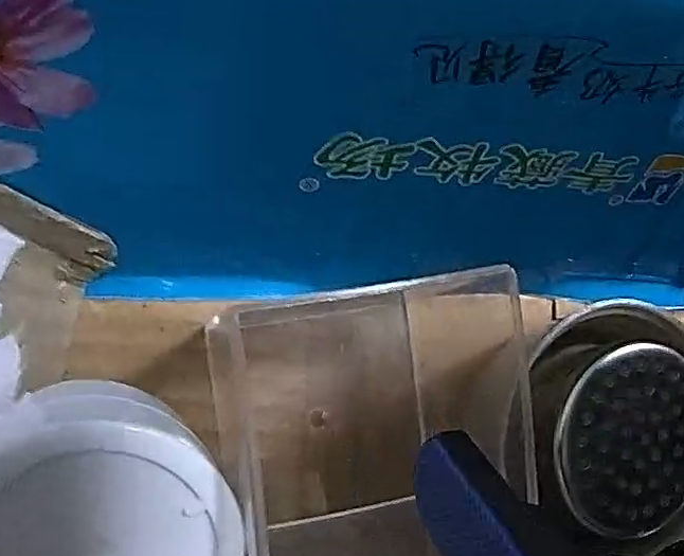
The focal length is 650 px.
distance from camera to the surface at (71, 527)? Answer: Somewhere near 12.3 centimetres.
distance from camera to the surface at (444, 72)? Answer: Somewhere near 12.2 centimetres.
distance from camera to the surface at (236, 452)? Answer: Somewhere near 17.7 centimetres.
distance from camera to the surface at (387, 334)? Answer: Somewhere near 19.3 centimetres.
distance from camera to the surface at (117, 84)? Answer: Somewhere near 11.4 centimetres.
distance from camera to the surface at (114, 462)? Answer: Somewhere near 12.6 centimetres.
